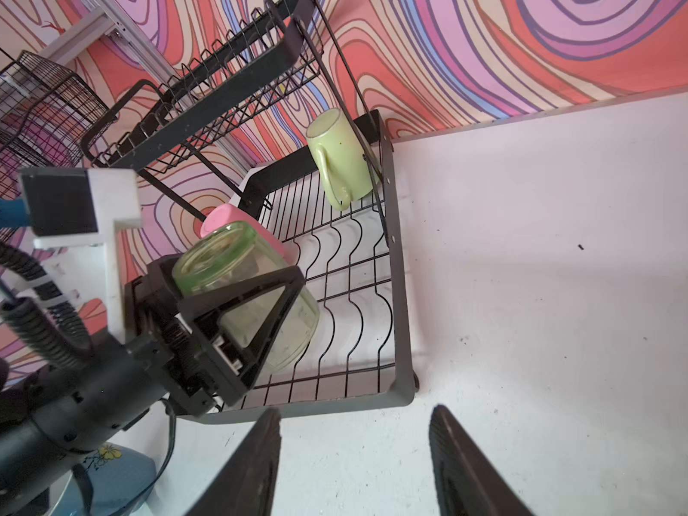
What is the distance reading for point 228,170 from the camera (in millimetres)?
809

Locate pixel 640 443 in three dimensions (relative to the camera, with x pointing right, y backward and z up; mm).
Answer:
(200, -190, -116)

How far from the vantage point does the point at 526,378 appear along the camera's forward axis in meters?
0.240

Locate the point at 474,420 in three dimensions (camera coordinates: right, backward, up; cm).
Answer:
(11.1, -24.4, -13.0)

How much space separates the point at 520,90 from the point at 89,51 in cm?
77.5

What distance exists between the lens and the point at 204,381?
0.586ft

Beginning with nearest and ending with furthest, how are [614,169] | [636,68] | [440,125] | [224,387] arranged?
1. [224,387]
2. [614,169]
3. [636,68]
4. [440,125]

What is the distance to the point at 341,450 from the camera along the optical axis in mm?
287

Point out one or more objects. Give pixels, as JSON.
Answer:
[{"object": "black wire two-tier dish rack", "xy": [404, 313]}, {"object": "clear green tumbler", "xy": [217, 257]}]

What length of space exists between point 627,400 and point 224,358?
0.278 meters

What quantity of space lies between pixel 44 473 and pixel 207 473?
9.36 inches

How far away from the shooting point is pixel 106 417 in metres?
0.169

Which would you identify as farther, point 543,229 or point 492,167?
point 492,167

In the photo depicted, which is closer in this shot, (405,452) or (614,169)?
(405,452)

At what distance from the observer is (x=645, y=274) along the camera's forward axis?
235mm

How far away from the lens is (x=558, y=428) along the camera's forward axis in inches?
8.44

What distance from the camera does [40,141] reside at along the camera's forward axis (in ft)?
1.689

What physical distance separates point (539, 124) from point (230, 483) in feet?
1.537
